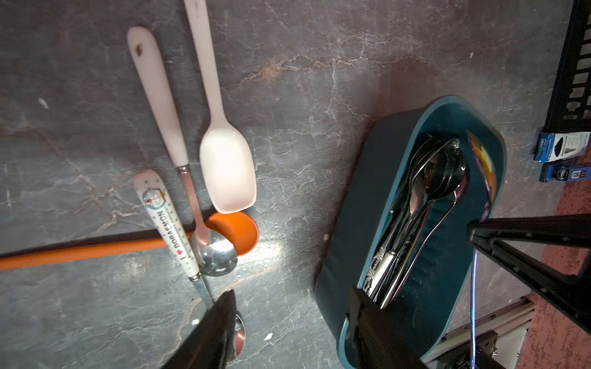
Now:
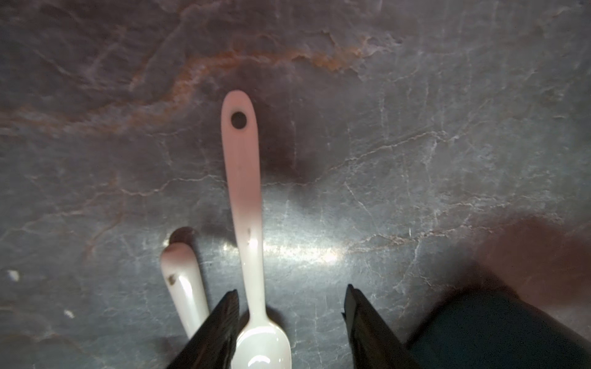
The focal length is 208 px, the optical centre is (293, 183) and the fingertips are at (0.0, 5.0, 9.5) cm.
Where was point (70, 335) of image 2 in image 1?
[44, 129]
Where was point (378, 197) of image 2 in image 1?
[293, 19]
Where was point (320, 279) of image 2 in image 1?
[265, 94]
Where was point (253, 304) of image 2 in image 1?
[211, 97]
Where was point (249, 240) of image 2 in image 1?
[198, 12]
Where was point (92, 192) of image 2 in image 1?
out of view
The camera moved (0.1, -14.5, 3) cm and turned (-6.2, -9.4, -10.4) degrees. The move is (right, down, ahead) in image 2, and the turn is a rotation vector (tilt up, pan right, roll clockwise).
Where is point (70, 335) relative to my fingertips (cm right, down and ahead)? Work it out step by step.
Match in image 1: (44, 129)
Lens distortion: small
Corrected for the turn = (44, 129) rotated by (6.2, 9.4, 10.4) degrees = (119, 78)
Parallax in y = 78 - 335 = -257 px
Pixels from centre = 78 - 183 = -105 px
Depth = (focal length * move down - pixels from centre * move ahead) / parallax = (208 * (-14.5) - (-105) * 3) / (-257) = (-3016 - (-315)) / (-257) = -2701 / (-257) = 10.5 cm
Right of the camera ≈ -11.3 cm
Down from the camera ≈ 7.2 cm
Offset = (right, down, depth) - fingertips = (-11.3, 7.2, 10.5) - (0.0, 5.0, 9.5) = (-11.3, 2.2, 1.0) cm
Would closing now pinch that exact spot? no
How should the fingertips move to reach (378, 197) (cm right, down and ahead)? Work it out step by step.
Match in image 1: (293, 19)
Lens distortion: small
Corrected for the turn = (293, 19) rotated by (6.2, 9.4, 10.4) degrees = (365, -20)
Parallax in y = -20 - 197 = -217 px
Pixels from centre = -20 - 183 = -203 px
Depth = (focal length * move down - pixels from centre * move ahead) / parallax = (208 * (-14.5) - (-203) * 3) / (-217) = (-3016 - (-609)) / (-217) = -2407 / (-217) = 11.1 cm
Right of the camera = (x - centre x) * depth / focal length = (378 - 293) * 11.1 / 208 = 4.5 cm
Down from the camera = (y - centre y) * depth / focal length = (197 - 183) * 11.1 / 208 = 0.7 cm
Offset = (right, down, depth) - fingertips = (4.5, 0.7, 11.1) - (0.0, 5.0, 9.5) = (4.5, -4.3, 1.6) cm
Would closing now pinch that exact spot? no
